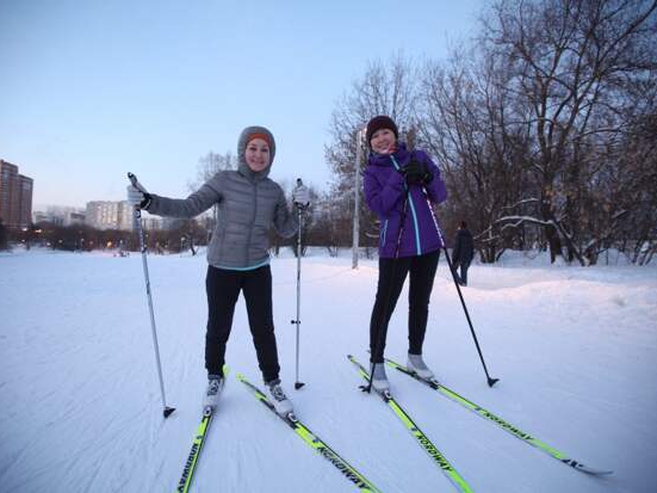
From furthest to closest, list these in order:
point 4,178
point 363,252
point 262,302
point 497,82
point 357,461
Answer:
point 4,178 → point 363,252 → point 497,82 → point 262,302 → point 357,461

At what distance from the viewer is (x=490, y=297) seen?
7.00m

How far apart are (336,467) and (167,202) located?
6.81 ft

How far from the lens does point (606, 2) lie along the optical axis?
1094 centimetres

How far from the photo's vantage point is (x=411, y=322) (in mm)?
2871

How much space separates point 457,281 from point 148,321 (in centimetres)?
472

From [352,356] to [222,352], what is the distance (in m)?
1.51

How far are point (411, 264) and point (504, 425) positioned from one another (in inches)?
52.0

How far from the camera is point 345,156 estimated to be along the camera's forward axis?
19.7m

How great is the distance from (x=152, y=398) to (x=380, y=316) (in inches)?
77.4

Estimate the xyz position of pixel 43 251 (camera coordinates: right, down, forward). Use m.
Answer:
(-54.85, 0.90, 58.44)

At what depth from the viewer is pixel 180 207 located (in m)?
2.34

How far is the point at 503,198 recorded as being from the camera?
16.0 metres

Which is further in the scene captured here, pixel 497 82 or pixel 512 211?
pixel 512 211

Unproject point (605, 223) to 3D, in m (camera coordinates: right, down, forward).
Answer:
(10.07, -0.83, 11.68)

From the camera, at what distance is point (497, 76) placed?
13.5 meters

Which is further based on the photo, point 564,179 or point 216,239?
point 564,179

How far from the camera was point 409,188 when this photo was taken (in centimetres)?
272

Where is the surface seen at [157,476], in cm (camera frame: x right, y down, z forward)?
(-90, 121, 162)

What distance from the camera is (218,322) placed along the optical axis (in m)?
2.37

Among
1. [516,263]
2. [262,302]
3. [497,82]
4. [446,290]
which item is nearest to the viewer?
[262,302]

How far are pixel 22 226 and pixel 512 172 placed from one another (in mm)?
87799

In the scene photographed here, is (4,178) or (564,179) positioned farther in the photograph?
(4,178)
